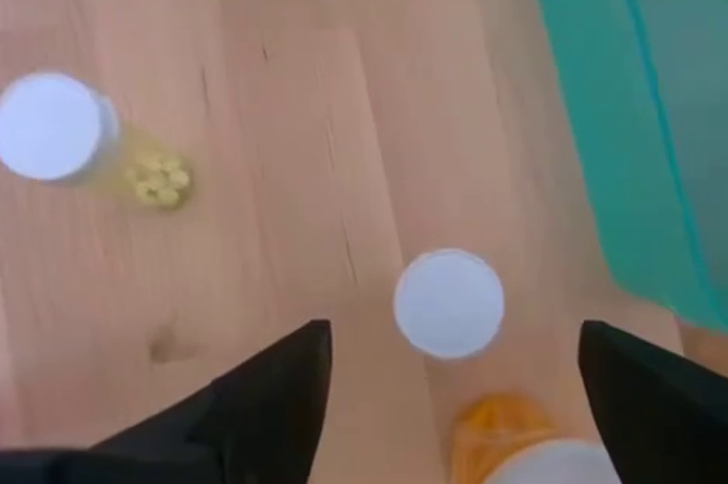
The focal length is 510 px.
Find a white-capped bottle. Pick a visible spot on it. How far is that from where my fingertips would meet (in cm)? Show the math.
Where the fingertips would meet: pixel (455, 346), depth ≈ 10.9 cm
White-capped bottle: pixel (447, 303), depth ≈ 11.7 cm
Ahead = object depth − fingertip depth = 11.7 − 10.9 = 0.8 cm
Right of the fingertips ≈ -0.1 cm
Down from the fingertips ≈ -0.9 cm
Distance = √(ahead² + right² + down²) = √(0.8² + (-0.1)² + (-0.9)²) = 1.2 cm
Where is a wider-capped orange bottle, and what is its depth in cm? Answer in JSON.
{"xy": [536, 475], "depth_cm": 10.8}
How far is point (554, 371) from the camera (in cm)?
17.8
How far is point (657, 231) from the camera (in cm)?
14.5
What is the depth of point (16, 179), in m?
0.17
